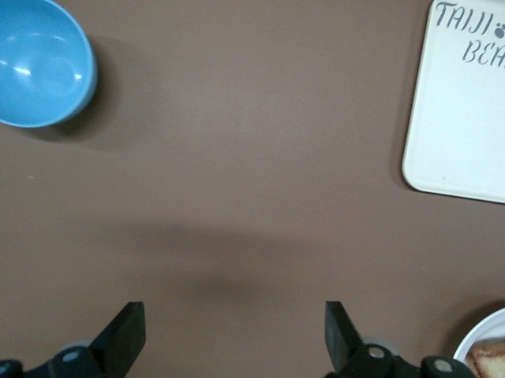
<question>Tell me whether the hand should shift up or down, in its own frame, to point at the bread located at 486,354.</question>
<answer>down</answer>
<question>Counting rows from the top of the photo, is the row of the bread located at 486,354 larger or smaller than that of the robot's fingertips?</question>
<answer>Larger</answer>
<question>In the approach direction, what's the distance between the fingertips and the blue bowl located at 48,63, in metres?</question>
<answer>0.199</answer>
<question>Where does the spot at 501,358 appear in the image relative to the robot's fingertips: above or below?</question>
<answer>Below</answer>
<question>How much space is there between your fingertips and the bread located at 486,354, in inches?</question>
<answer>16.5</answer>
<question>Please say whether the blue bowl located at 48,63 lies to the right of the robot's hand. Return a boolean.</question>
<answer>False</answer>
